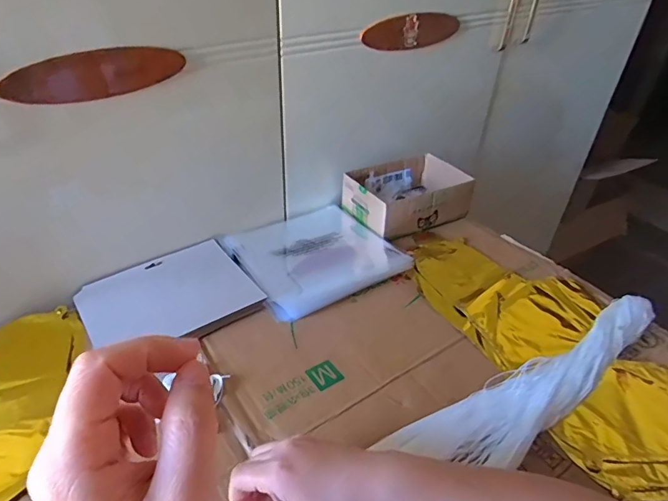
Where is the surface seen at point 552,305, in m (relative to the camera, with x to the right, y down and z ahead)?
(0.305, 0.078, 0.636)

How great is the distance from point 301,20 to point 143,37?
1.729ft

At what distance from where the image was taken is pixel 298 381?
497mm

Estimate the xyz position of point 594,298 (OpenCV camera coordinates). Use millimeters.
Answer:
(373, 70, 657)

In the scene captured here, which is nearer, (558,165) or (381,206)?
(381,206)

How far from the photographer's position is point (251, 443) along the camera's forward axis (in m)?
0.435

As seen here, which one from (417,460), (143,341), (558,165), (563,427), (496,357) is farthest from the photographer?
(558,165)

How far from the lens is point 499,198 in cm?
152.2

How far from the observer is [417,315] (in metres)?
0.602

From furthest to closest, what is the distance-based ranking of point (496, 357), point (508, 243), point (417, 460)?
1. point (508, 243)
2. point (496, 357)
3. point (417, 460)

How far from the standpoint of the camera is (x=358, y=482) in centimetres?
31.9

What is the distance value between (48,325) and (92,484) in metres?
0.514

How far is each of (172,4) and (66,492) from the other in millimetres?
636

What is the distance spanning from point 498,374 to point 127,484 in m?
0.446

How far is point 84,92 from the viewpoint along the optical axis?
0.489 meters

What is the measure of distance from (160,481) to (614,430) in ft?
1.637

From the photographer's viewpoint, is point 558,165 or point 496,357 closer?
point 496,357

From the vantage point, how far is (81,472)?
0.454 ft

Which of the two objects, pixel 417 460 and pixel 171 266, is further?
pixel 171 266

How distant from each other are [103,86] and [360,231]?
44.0 cm

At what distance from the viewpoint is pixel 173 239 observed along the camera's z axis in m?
0.717

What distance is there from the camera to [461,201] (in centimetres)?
76.2

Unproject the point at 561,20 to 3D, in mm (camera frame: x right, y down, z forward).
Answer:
(609, -616, 1238)
